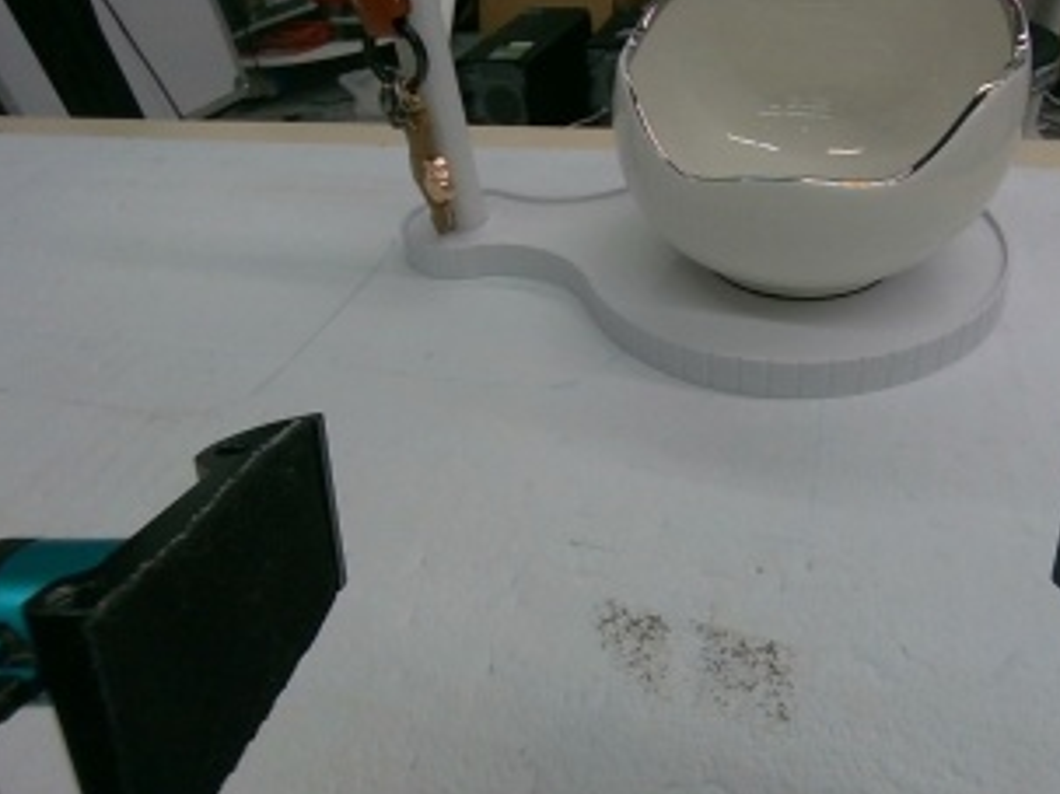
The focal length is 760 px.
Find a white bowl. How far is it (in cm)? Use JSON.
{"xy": [820, 106], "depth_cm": 30.5}
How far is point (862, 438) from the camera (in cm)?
23.8
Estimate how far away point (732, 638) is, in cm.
19.0
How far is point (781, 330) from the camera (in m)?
0.262
